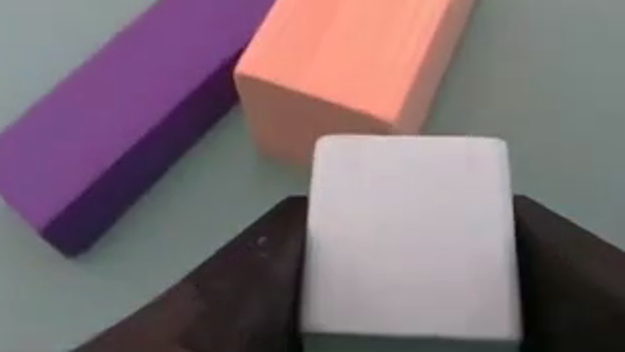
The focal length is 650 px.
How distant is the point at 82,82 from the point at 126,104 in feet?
0.038

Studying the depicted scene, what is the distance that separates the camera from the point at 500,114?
13.3 centimetres

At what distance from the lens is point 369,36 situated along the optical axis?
0.361 feet

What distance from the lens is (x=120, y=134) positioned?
12.3 centimetres

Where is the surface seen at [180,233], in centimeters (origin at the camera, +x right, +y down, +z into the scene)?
(-2.6, 1.1, 12.9)

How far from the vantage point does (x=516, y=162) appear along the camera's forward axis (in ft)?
0.417

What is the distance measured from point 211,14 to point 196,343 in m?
0.086

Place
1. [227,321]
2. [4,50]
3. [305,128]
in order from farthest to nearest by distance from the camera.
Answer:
1. [4,50]
2. [305,128]
3. [227,321]

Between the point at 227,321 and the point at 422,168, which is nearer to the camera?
the point at 227,321

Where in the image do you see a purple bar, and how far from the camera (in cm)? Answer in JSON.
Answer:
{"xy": [136, 88], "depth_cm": 12.7}

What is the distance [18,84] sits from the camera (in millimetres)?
151

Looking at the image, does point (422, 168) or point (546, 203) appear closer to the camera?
point (422, 168)

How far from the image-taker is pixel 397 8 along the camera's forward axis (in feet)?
0.369

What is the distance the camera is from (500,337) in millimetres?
87

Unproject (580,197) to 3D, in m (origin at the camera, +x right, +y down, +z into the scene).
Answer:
(0.051, 0.004, 0.122)

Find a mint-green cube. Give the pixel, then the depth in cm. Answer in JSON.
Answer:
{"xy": [413, 227], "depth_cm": 9.4}

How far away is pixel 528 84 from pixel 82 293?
0.325ft

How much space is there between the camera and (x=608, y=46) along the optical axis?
0.448 feet

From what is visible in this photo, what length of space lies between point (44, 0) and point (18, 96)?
0.094ft
